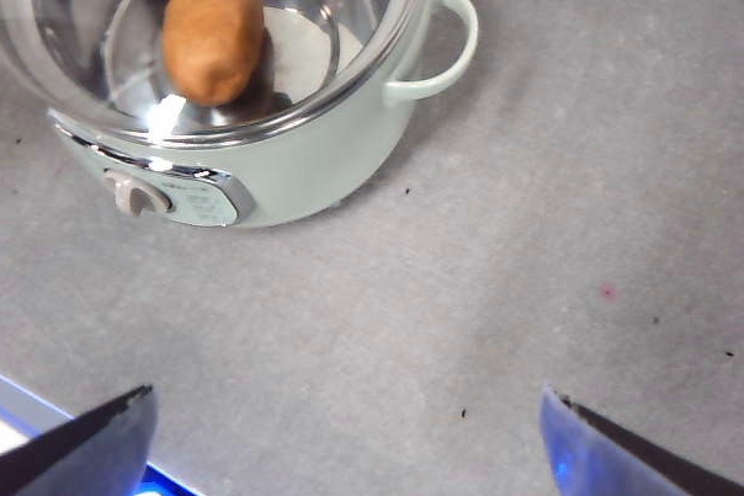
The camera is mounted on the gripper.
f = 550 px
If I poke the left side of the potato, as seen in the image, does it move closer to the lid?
No.
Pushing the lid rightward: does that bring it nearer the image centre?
Yes.
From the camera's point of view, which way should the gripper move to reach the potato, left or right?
Left.
